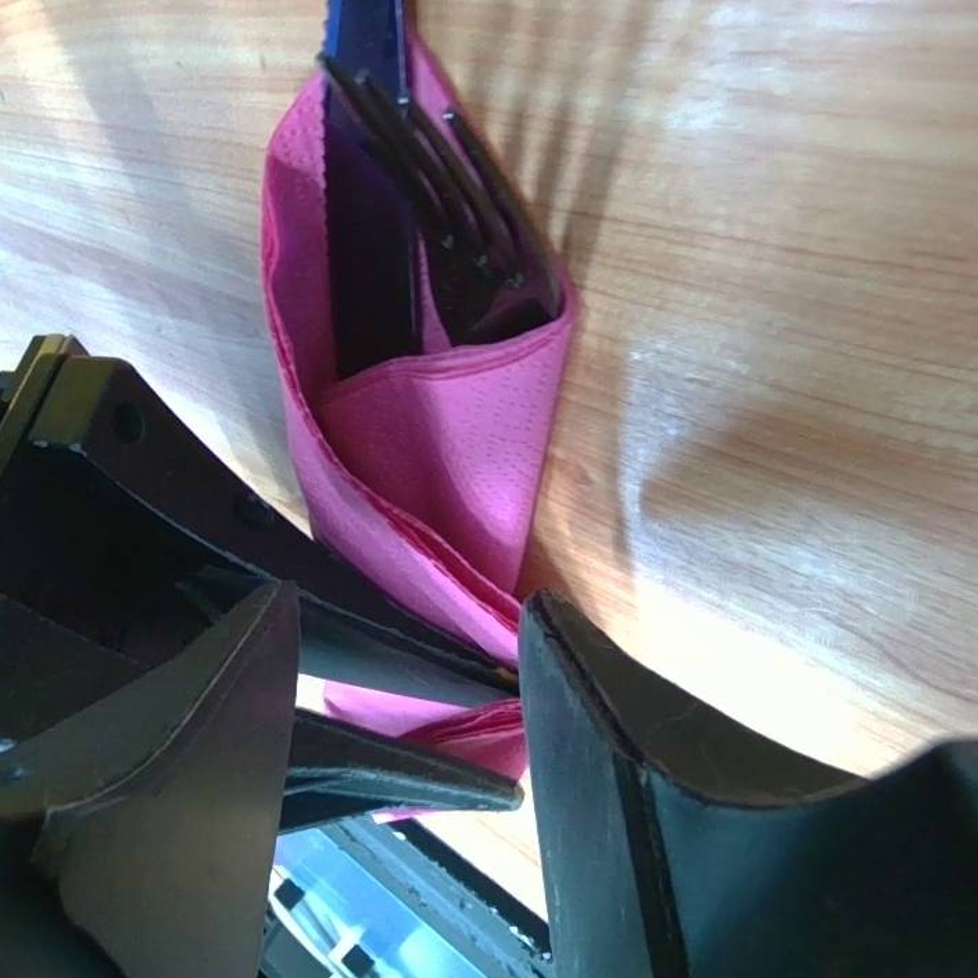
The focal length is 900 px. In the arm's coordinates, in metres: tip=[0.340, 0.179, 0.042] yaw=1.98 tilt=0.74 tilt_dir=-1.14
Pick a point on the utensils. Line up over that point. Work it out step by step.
Utensils: pixel (450, 197)
Where the gripper would land: (474, 533)
Offset right in the image ≈ -0.011 m
Offset up in the image ≈ 0.061 m
Image right, in the arm's axes = (cos(yaw), sin(yaw)) = (cos(1.98), sin(1.98)) = (-0.398, 0.917)
Image up, in the arm's axes = (-sin(yaw), cos(yaw)) = (-0.917, -0.398)
Move = offset right * image right + offset up * image up = -0.011 * (-0.398, 0.917) + 0.061 * (-0.917, -0.398) = (-0.052, -0.034) m
Target = tip + move = (0.340, 0.179) + (-0.052, -0.034) = (0.288, 0.145) m
Length of the move = sqrt((-0.052)^2 + (-0.034)^2) = 0.062 m
Lined up before moving (within 0.02 m)? 0.062 >= 0.02, so no
